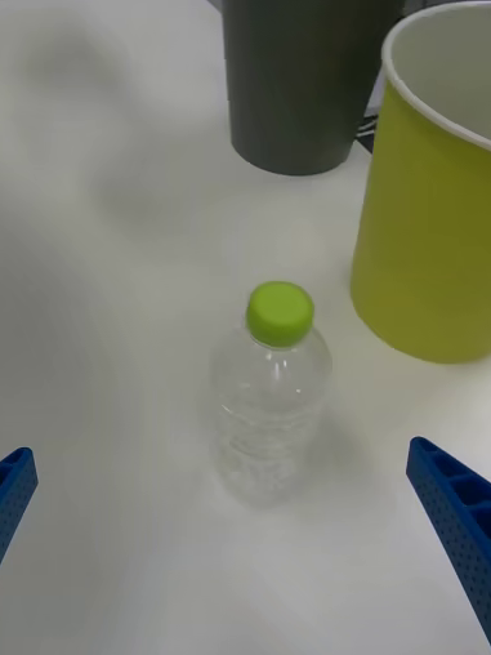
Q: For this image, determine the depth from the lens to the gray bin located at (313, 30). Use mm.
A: 453 mm
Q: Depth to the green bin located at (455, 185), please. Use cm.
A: 30.9 cm
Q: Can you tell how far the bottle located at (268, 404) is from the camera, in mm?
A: 256 mm
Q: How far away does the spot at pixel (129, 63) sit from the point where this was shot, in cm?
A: 75.7 cm
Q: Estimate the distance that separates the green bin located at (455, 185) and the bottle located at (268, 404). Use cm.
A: 17.8 cm
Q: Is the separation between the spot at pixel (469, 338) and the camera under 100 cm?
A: yes
